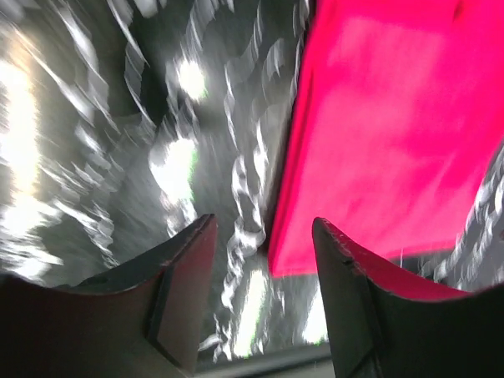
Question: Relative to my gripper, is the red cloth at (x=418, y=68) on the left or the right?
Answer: To grasp the red cloth at (x=418, y=68), the jaws have to slide right.

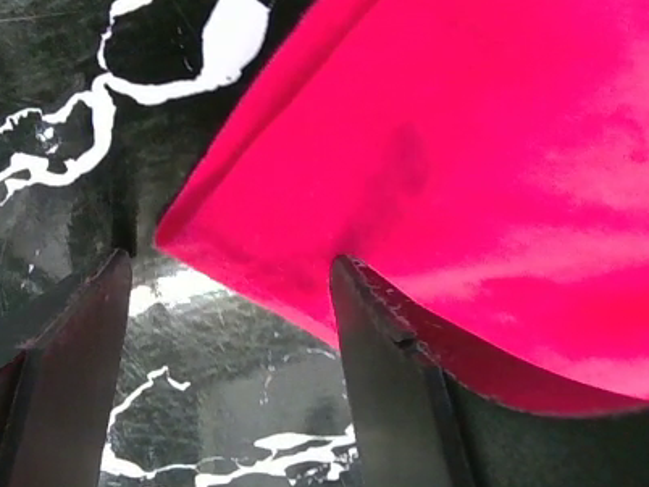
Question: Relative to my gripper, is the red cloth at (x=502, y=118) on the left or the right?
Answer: To grasp the red cloth at (x=502, y=118), the jaws have to slide right.

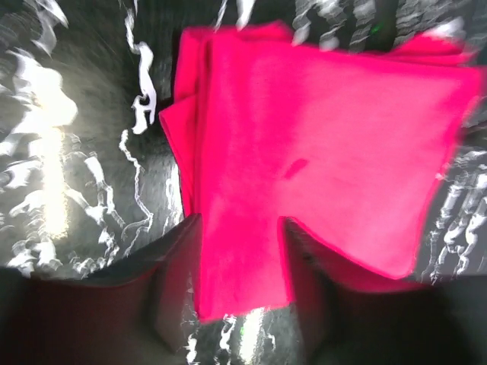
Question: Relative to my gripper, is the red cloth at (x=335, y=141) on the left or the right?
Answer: To grasp the red cloth at (x=335, y=141), the jaws have to slide right.

